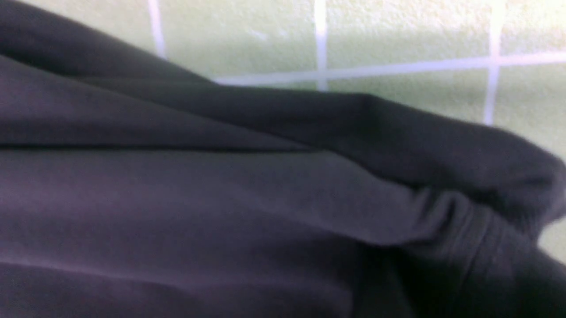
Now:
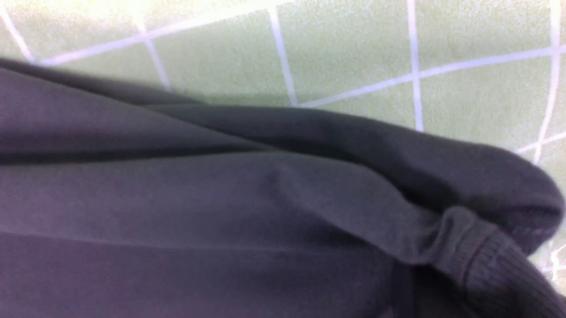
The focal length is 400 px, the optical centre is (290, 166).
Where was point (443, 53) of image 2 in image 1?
out of view
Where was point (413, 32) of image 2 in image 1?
out of view
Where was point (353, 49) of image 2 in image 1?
out of view
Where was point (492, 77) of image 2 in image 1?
out of view
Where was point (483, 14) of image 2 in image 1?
out of view
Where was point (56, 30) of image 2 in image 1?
out of view
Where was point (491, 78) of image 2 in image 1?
out of view
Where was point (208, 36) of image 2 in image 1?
out of view
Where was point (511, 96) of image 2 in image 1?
out of view
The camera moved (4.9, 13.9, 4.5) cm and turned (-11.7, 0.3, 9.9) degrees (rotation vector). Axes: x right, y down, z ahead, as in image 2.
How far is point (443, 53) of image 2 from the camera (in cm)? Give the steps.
Match in image 1: out of view, so can't triangulate
Estimated depth ≈ 14.8 cm
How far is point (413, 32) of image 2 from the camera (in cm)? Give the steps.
Match in image 1: out of view, so can't triangulate
Estimated depth ≈ 14.4 cm
